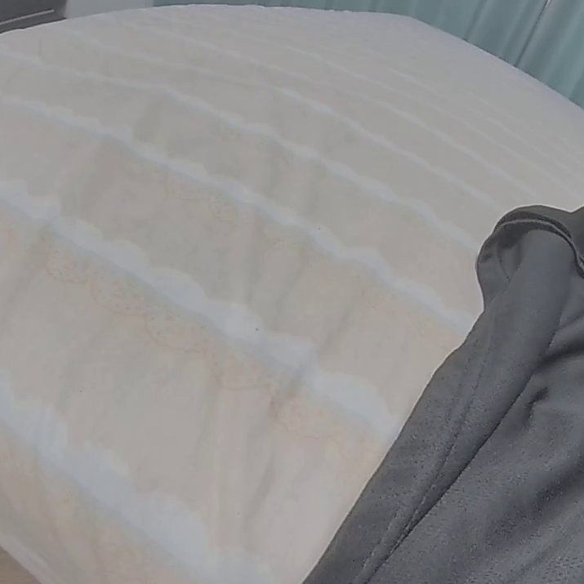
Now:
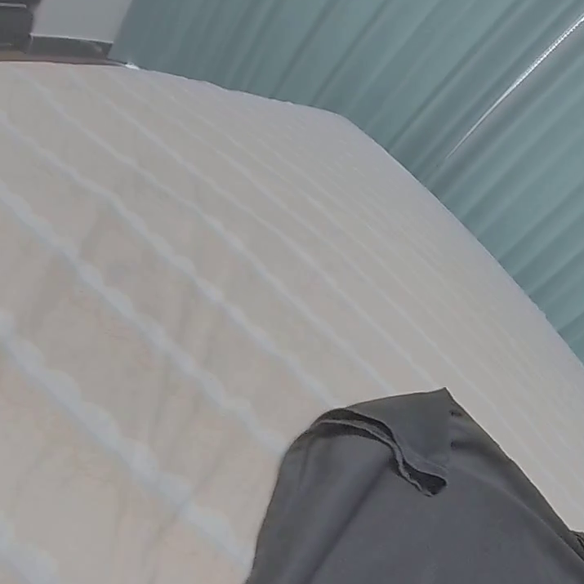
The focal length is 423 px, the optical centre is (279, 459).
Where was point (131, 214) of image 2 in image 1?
[192, 99]
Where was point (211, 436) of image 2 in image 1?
[332, 288]
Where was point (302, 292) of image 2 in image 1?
[413, 146]
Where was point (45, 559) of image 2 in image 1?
[110, 461]
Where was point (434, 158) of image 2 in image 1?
[518, 41]
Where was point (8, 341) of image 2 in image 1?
[56, 224]
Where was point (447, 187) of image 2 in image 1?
[540, 69]
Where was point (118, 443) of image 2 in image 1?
[203, 305]
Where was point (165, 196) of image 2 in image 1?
[227, 81]
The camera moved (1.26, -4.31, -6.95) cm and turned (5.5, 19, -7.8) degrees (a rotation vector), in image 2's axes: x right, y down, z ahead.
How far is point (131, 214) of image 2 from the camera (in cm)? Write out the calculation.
Match in image 1: (192, 99)
Lens distortion: too large to triangulate
Depth by eye: about 30.5 cm
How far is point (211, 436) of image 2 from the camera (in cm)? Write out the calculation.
Match in image 1: (332, 288)
Lens distortion: too large to triangulate
Depth by eye: about 24.9 cm
